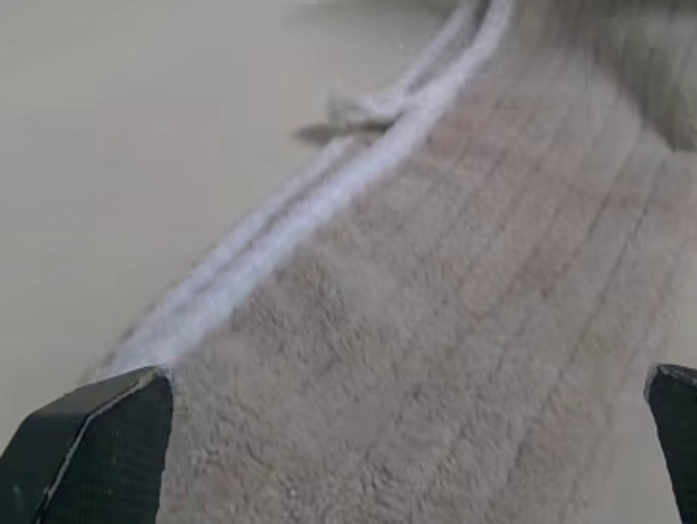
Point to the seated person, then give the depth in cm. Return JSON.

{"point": null, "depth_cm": null}

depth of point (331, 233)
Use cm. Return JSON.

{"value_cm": 20.3}

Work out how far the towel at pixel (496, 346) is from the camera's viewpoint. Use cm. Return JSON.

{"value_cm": 17.7}

